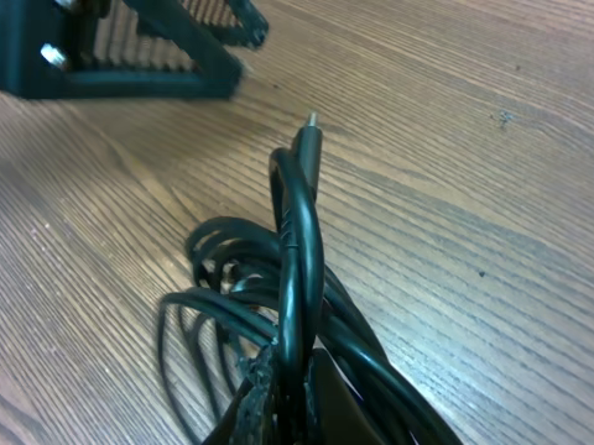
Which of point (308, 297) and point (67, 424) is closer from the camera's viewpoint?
point (308, 297)

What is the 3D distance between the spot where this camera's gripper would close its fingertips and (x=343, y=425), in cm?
3.7

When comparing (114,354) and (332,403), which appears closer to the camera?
(332,403)

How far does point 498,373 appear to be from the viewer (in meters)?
0.224

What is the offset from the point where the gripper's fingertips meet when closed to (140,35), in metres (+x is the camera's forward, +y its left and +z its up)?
(0.050, 0.058, 0.102)

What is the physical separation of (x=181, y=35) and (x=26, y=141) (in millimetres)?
289

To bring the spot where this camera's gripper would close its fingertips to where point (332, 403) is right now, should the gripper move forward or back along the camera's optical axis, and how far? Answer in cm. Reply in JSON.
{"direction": "back", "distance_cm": 3.0}

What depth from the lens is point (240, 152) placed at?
0.318 m

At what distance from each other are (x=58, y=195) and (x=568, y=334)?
371 millimetres

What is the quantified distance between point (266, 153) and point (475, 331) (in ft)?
0.631

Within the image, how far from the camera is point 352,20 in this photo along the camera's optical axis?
1.219 feet

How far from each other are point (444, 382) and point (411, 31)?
0.293 meters

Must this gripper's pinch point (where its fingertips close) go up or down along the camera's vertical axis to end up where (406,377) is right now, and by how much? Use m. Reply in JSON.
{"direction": "down", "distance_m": 0.055}

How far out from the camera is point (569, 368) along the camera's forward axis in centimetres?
22.0

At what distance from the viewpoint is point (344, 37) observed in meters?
0.362

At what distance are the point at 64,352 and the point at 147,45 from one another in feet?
0.699

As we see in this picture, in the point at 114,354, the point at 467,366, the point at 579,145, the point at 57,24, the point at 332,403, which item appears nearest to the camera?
the point at 332,403

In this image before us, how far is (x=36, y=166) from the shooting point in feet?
1.119

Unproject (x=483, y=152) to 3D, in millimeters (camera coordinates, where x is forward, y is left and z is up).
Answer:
(289, -136, 51)

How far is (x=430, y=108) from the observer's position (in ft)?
1.029

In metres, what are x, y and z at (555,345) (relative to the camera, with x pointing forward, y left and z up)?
(0.226, -0.148, -0.071)

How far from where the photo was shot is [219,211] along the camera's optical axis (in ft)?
0.970

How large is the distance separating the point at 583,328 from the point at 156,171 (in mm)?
311

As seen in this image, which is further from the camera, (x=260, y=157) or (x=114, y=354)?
(x=260, y=157)

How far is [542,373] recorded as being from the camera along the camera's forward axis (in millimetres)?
221

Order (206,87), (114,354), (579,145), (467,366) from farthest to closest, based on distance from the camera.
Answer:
1. (579,145)
2. (114,354)
3. (467,366)
4. (206,87)

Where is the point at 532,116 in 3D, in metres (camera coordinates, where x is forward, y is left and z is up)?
(0.297, -0.178, 0.080)
